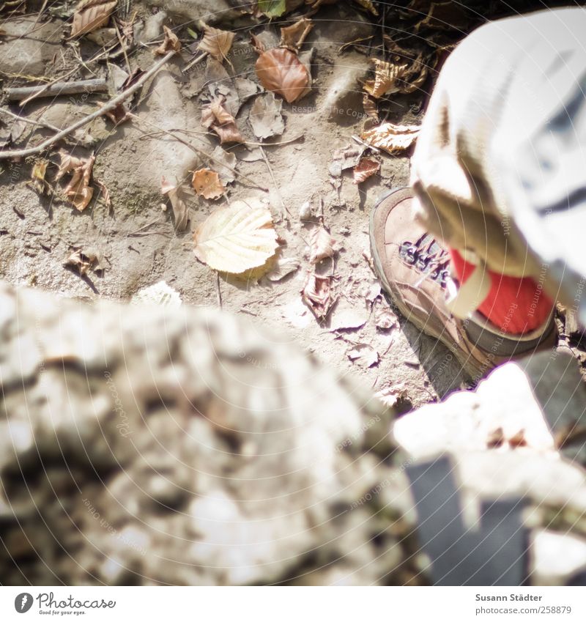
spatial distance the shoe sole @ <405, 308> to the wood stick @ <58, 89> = 46.3cm
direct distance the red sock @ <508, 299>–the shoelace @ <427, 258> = 10.6cm
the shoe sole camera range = 82.7cm
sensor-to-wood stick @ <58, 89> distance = 81.5cm
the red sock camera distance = 79.0cm
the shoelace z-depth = 84.2cm
